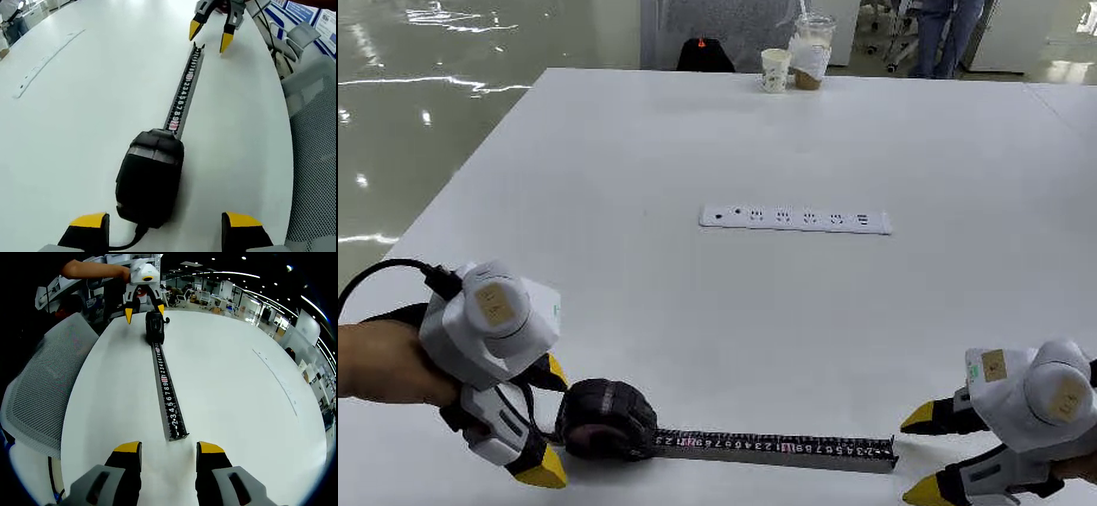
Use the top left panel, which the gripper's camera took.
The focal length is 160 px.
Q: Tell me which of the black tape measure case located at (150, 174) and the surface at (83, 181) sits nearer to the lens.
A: The black tape measure case located at (150, 174), I think.
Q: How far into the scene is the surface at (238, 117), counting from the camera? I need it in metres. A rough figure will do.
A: Its depth is about 0.24 m.
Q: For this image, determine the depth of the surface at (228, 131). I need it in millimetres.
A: Roughly 221 mm from the viewpoint.
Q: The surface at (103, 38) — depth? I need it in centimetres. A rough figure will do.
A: Approximately 35 cm.
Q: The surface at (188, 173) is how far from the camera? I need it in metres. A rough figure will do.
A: I'd estimate 0.19 m.
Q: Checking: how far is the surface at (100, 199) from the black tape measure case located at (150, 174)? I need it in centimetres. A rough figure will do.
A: ~11 cm
